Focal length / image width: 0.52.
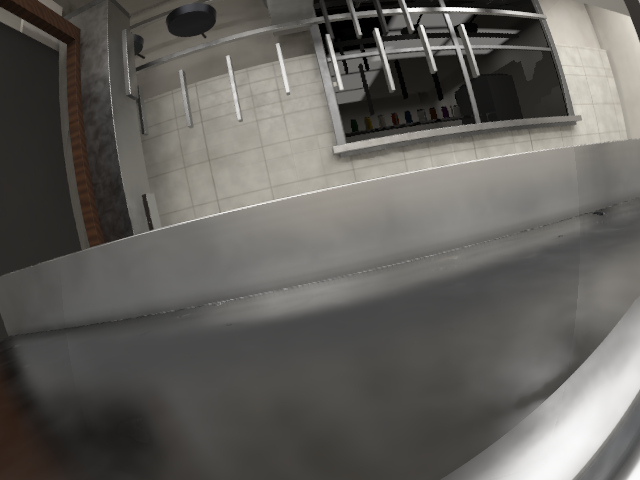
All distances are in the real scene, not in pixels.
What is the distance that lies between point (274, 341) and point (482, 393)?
152mm

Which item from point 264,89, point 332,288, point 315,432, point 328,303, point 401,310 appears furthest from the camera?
point 264,89

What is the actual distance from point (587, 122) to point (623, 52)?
1075 mm

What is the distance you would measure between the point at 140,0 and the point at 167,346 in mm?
3048

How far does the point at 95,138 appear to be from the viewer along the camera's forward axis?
140.0 centimetres

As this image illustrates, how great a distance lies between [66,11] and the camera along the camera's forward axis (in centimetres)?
165.1

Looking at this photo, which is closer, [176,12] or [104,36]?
[104,36]

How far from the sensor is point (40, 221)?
113.3 cm

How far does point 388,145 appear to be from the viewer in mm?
2236

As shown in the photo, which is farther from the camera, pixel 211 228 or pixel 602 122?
pixel 602 122

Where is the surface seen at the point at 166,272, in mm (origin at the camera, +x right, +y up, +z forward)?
(-179, -38, 357)

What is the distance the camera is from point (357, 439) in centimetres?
11.7

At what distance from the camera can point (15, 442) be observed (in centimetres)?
11.4

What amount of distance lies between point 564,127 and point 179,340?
3.326 metres

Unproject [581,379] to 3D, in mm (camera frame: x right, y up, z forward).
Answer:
(68, -36, 61)

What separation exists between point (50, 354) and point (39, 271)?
153 millimetres

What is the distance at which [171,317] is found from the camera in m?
0.341

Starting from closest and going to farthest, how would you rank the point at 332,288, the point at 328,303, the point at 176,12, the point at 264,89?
the point at 328,303, the point at 332,288, the point at 176,12, the point at 264,89

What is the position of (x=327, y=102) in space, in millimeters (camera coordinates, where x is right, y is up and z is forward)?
(53, 970, 2198)

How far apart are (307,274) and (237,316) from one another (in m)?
0.095

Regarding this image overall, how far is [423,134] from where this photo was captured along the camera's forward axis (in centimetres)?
218.4

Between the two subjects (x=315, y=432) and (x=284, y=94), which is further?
(x=284, y=94)

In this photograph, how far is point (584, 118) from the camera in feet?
7.609
